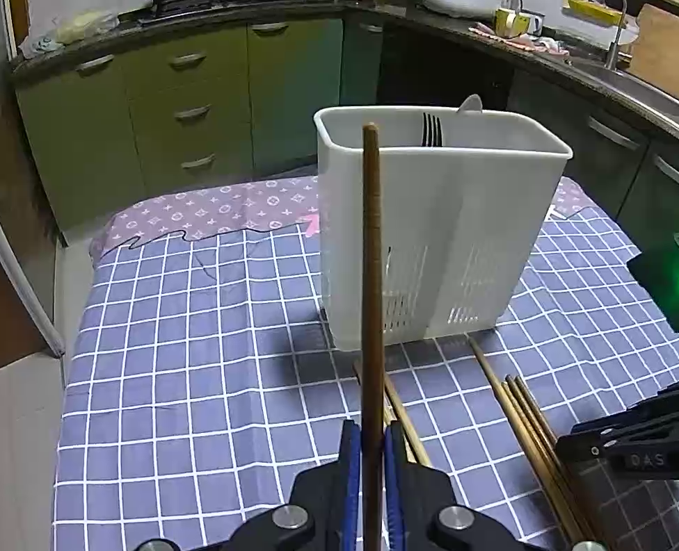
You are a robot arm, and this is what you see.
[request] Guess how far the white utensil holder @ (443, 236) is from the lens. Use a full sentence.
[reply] Along the camera's viewing axis, the white utensil holder @ (443, 236) is 24.4 centimeters out.
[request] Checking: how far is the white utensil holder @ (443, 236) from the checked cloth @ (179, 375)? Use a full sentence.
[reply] The straight-line distance between the white utensil holder @ (443, 236) and the checked cloth @ (179, 375) is 20.4 centimeters.
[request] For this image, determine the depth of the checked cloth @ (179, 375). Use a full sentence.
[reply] Judging by eye, the checked cloth @ (179, 375) is 28.8 centimeters from the camera.
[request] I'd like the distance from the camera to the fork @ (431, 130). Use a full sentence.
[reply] In this image, the depth of the fork @ (431, 130) is roughly 25.0 centimeters.
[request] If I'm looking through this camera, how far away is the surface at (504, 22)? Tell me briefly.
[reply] The depth of the surface at (504, 22) is 99.2 centimeters.
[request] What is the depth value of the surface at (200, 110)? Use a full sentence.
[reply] The surface at (200, 110) appears at a camera distance of 153.3 centimeters.
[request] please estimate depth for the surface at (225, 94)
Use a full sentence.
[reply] Seen from the camera, the surface at (225, 94) lies at a depth of 154.2 centimeters.
